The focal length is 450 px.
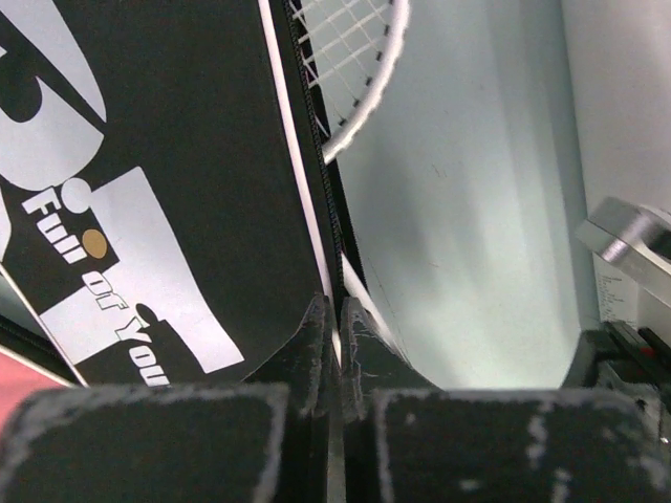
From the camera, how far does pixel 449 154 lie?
0.969ft

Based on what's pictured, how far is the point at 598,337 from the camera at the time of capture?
0.642 feet

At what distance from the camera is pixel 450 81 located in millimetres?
290

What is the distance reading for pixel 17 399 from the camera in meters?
0.23

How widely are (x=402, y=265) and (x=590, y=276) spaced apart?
0.505 feet

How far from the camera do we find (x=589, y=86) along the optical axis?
11.18 inches

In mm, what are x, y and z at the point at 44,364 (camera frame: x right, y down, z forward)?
(-149, 58, 232)

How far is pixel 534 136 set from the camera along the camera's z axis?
309 millimetres

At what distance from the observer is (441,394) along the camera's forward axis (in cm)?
3.4

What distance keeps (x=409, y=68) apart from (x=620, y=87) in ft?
0.42

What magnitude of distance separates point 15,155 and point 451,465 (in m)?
0.23

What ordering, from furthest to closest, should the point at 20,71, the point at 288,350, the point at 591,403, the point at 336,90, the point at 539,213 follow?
1. the point at 539,213
2. the point at 336,90
3. the point at 20,71
4. the point at 288,350
5. the point at 591,403

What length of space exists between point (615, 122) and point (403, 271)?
0.530 ft

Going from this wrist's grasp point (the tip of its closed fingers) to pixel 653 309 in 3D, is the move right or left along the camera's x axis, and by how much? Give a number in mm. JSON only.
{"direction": "right", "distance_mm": 130}

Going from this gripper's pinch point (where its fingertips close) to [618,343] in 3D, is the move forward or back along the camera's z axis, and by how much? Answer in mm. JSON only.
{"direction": "forward", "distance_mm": 38}

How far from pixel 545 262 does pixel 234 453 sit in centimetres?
33.3

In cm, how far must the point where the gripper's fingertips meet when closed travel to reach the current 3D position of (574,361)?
12.8

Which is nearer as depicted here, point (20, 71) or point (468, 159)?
point (20, 71)

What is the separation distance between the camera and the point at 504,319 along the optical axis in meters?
0.32

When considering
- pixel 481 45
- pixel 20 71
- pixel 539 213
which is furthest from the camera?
pixel 539 213

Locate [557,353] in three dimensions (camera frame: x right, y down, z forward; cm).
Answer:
(16.8, 7.7, 33.5)

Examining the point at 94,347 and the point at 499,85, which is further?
the point at 499,85

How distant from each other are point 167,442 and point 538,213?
1.075ft

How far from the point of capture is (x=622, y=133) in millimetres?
271

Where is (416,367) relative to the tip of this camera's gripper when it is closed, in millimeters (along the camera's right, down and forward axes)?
(55, 61, 158)

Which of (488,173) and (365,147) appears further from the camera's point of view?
(488,173)

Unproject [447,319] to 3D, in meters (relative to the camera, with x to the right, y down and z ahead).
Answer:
(0.077, 0.047, 0.309)
